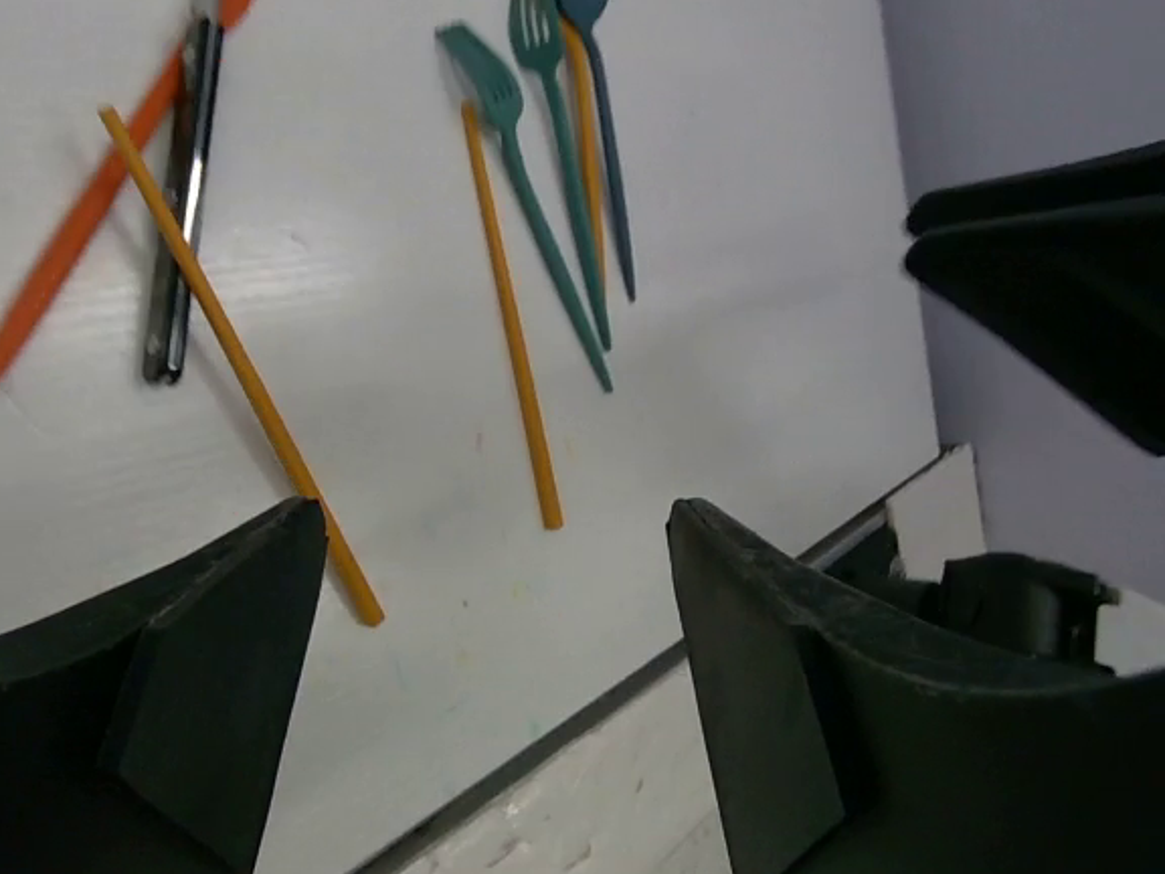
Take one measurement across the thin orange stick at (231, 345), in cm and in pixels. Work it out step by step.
Actual size ≈ 18.6 cm
Endpoints: (108, 107), (376, 624)
Size in pixels = √((376 - 108)² + (624 - 107)²) = 582 px
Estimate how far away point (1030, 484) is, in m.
0.70
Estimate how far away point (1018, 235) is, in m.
0.20
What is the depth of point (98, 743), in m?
0.07
